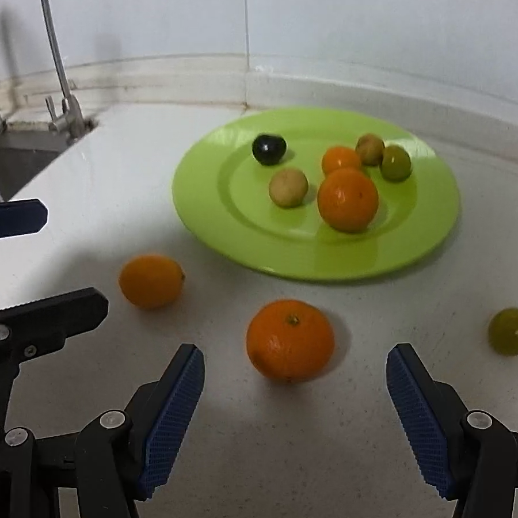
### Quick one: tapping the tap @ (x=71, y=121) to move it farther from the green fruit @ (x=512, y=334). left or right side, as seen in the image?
Right

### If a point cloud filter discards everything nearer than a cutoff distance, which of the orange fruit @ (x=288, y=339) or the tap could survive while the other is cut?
The tap

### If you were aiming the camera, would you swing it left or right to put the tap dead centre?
Left

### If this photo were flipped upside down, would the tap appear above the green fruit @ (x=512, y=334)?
No

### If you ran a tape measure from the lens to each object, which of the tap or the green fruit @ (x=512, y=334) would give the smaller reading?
The green fruit

